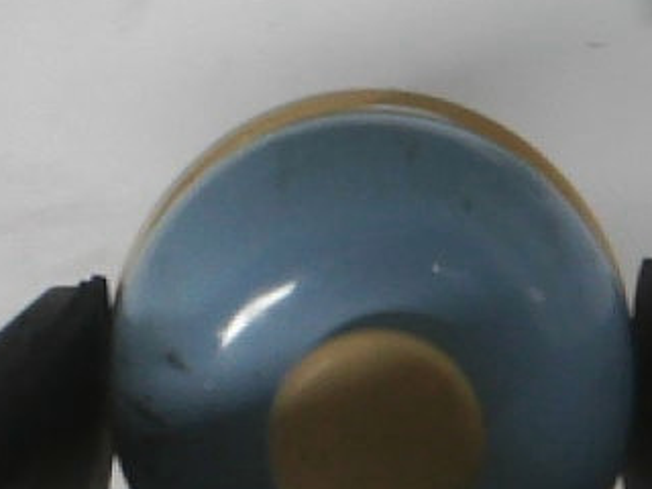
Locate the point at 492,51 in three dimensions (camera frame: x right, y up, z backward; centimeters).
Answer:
(3.8, 4.4, -22.3)

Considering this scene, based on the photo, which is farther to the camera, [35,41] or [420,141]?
[35,41]

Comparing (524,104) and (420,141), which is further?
(524,104)

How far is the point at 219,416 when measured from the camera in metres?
0.10

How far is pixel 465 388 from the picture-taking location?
9.3 centimetres

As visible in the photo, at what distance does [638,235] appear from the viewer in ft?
0.73

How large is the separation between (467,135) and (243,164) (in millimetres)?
23

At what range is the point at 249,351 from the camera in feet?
0.31

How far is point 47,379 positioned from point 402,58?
0.471ft

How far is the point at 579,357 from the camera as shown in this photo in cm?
9.9

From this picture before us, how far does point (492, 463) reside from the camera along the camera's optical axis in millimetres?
96

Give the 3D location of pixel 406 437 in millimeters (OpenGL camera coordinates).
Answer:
(7, -17, -93)

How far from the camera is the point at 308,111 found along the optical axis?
0.352ft

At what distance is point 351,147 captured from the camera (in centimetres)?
9.8

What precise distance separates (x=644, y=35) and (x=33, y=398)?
0.17 metres

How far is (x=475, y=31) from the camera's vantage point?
0.731 ft

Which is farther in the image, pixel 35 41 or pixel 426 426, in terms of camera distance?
pixel 35 41

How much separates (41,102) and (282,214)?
14.8 cm

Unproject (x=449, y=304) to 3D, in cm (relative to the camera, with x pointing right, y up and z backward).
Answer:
(1.1, -0.6, -9.4)

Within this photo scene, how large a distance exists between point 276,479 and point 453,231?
0.03 m

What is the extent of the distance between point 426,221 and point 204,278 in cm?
2.2
